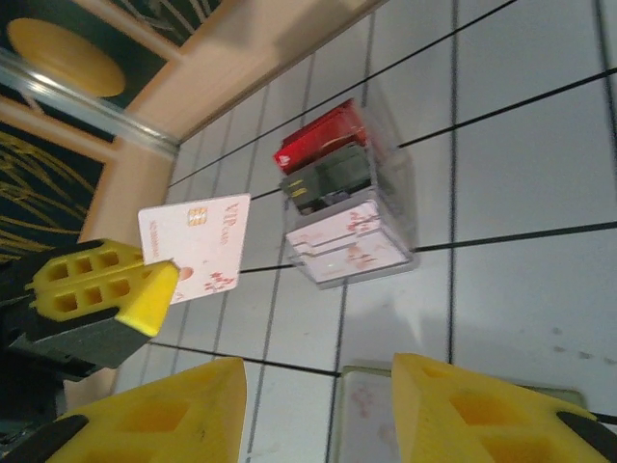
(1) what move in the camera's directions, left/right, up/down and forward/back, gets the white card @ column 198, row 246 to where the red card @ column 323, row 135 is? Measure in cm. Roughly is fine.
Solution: right 7cm / up 9cm / forward 11cm
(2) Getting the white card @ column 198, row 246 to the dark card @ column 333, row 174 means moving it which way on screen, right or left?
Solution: right
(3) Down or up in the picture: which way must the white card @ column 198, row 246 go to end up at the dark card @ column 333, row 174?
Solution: up
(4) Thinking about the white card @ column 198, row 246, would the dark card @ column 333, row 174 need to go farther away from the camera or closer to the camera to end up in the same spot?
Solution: closer
